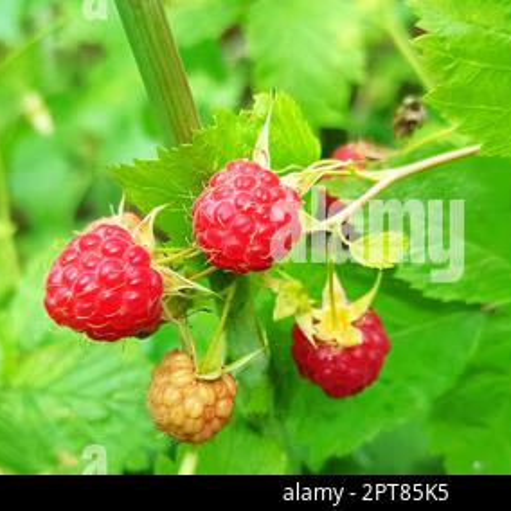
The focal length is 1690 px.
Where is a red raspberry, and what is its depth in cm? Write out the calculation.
Position in the image: (105, 285)
Edges: (58, 256), (159, 322)
Apparent size = √((159 - 58)² + (322 - 256)²) = 121 px
Physical size ≈ 1.8 cm
Distance from the camera = focal length × physical size / apparent size = 1690 × 1.8 / 121 = 25.1 cm
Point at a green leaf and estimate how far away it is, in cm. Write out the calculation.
Position in the image: (396, 385)
Edges: (288, 438), (477, 312)
Apparent size = √((477 - 288)² + (438 - 312)²) = 227 px
Physical size ≈ 4.2 cm
Distance from the camera = focal length × physical size / apparent size = 1690 × 4.2 / 227 = 31.3 cm
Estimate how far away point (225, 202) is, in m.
0.25
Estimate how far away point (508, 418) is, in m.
0.33
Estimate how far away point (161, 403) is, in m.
0.26
